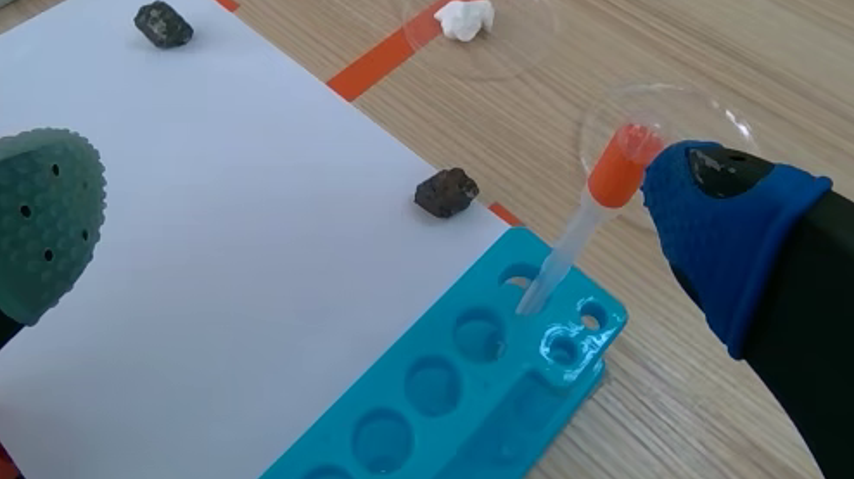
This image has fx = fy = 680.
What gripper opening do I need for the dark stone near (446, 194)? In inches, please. Approx. 1.0 inches
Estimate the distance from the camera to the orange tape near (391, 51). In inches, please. Approx. 15.3 inches
